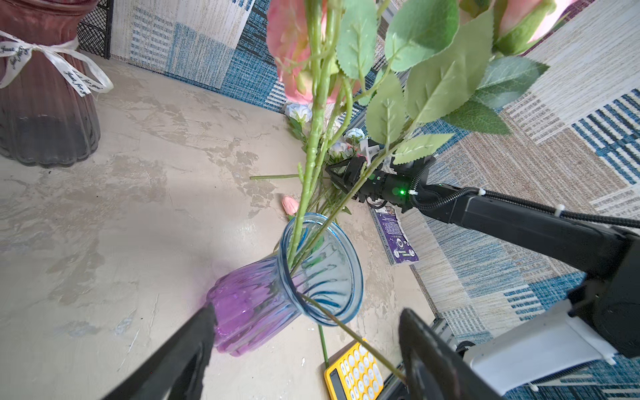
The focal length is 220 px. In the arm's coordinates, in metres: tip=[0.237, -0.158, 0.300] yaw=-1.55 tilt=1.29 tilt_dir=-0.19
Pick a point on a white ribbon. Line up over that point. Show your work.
White ribbon: at (72, 74)
Going straight down, the gripper lands at: (163, 387)
Error right in the picture ≈ -0.199 m
Error up in the picture ≈ 0.209 m
Picture right, in the arm's axes = (cos(yaw), sin(yaw)) = (cos(-1.55), sin(-1.55)) = (0.021, -1.000)
Picture up, in the arm's axes = (-sin(yaw), cos(yaw)) = (1.000, 0.021)
Move = error right · picture right + error up · picture up = -0.199 · (0.021, -1.000) + 0.209 · (1.000, 0.021) = (0.205, 0.203) m
Target = tip + move = (0.237, -0.158) + (0.205, 0.203) = (0.442, 0.045) m
Distance to move = √(0.205² + 0.203²) = 0.289 m
Lined up before moving (within 0.02 m)? 0.289 ≥ 0.02, so no
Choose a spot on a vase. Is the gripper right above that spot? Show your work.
Vase: at (254, 297)
Going straight down, the gripper lands at: (163, 387)
Error right in the picture ≈ 0.038 m
Error up in the picture ≈ 0.061 m
Picture right, in the arm's axes = (cos(yaw), sin(yaw)) = (cos(-1.55), sin(-1.55)) = (0.021, -1.000)
Picture up, in the arm's axes = (-sin(yaw), cos(yaw)) = (1.000, 0.021)
Move = error right · picture right + error up · picture up = 0.038 · (0.021, -1.000) + 0.061 · (1.000, 0.021) = (0.062, -0.037) m
Target = tip + move = (0.237, -0.158) + (0.062, -0.037) = (0.299, -0.195) m
Distance to move = √(0.062² + (-0.037)²) = 0.072 m
Lined up (within 0.02 m)? 0.072 ≥ 0.02, so no
